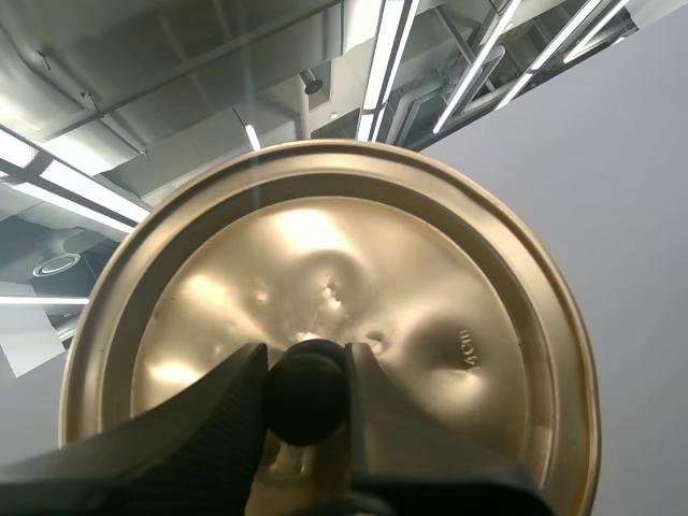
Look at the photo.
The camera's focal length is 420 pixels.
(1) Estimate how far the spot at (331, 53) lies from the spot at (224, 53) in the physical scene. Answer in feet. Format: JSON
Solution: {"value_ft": 2.0}
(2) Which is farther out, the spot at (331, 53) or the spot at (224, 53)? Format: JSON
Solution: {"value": "spot at (331, 53)"}
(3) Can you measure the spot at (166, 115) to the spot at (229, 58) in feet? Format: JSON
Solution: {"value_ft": 1.5}
